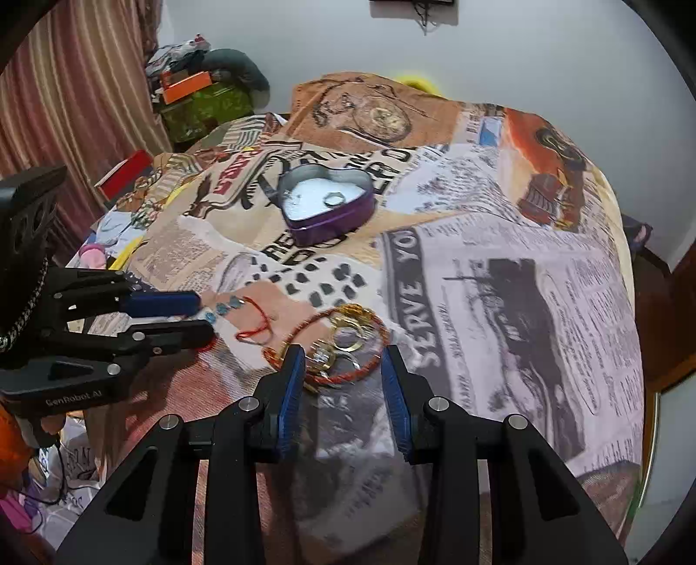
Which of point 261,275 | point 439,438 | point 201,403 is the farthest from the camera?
point 261,275

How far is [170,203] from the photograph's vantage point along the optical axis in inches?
15.19

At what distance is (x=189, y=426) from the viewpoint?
6.7 centimetres

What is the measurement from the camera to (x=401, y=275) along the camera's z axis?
0.18 m

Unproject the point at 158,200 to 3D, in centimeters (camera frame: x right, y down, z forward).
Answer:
(-55.5, -27.0, 66.3)

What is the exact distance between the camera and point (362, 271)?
18.1 cm

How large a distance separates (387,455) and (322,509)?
0.04 meters

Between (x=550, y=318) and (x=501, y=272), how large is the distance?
58 millimetres

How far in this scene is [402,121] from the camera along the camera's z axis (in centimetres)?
49.5

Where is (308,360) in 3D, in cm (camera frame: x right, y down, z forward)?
(-1.7, 4.0, 14.2)

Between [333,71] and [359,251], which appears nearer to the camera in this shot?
[359,251]

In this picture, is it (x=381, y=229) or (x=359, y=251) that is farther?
(x=381, y=229)

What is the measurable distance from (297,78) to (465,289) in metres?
1.62

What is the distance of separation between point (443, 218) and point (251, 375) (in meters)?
0.20

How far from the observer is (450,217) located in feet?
0.72

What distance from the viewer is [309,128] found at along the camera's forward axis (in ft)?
1.61

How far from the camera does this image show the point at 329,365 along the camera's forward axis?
14.2cm
